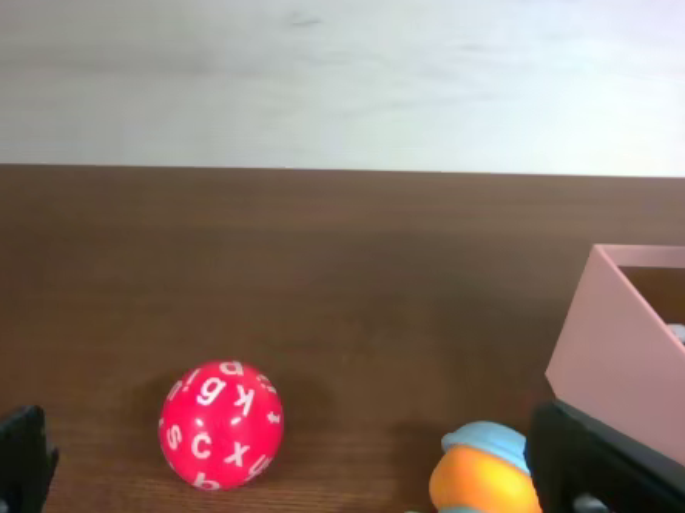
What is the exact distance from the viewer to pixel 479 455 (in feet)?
0.77

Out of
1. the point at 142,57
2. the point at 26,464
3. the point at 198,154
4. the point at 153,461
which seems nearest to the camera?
the point at 26,464

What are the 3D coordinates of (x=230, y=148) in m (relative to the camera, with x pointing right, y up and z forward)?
(-0.139, 0.134, 0.609)

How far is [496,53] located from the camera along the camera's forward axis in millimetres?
561

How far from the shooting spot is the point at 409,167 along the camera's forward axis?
0.63 meters

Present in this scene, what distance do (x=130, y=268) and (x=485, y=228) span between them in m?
0.34

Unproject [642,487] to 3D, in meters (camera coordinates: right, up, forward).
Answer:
(0.039, -0.030, 0.070)

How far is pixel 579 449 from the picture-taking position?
0.08 metres

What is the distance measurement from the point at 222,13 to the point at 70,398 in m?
0.43

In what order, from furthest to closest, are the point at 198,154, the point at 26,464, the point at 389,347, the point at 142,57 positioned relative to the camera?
the point at 198,154 → the point at 142,57 → the point at 389,347 → the point at 26,464

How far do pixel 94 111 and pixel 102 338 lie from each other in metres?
0.35

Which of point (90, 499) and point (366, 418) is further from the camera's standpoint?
point (366, 418)

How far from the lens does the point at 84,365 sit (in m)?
0.33

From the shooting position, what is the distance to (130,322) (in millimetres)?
366

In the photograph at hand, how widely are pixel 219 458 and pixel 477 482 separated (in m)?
0.12

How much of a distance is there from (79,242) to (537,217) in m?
0.46

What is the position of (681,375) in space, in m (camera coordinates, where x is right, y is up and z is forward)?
(0.143, -0.050, 0.225)

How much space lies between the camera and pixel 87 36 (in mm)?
539

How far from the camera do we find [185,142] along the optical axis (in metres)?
0.60

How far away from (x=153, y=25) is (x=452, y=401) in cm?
49.6

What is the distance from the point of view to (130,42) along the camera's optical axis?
0.54 m

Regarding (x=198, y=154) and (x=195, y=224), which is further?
(x=198, y=154)
